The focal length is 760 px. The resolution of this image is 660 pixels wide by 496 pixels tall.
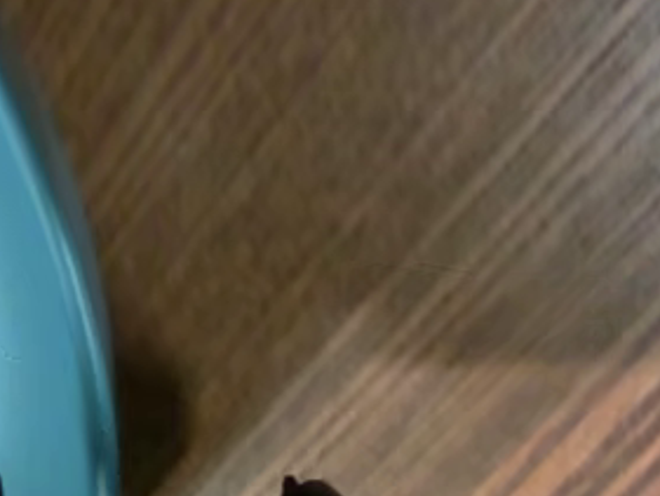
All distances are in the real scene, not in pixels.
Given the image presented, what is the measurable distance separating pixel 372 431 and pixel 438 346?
0.017m

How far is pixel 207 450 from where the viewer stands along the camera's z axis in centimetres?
12.4

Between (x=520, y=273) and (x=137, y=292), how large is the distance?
5.6 cm

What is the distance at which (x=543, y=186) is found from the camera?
113 mm

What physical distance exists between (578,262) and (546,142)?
0.018 metres

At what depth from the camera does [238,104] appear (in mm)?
109

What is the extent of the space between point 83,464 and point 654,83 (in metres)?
0.097

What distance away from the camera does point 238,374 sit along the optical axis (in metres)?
0.120

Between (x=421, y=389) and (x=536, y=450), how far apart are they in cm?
1.9

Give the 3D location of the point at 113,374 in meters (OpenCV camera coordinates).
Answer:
(-0.035, 0.021, 0.120)

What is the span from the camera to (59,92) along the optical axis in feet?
0.353

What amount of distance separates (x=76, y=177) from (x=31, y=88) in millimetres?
15

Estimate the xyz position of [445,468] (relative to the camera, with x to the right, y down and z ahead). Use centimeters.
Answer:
(1.7, 3.4, 12.5)

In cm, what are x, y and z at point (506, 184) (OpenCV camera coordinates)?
(2.3, -0.9, 11.3)

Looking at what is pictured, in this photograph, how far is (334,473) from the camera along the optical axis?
0.411 ft

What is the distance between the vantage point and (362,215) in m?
0.113

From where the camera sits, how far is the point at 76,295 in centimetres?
11.1

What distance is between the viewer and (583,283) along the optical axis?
117mm
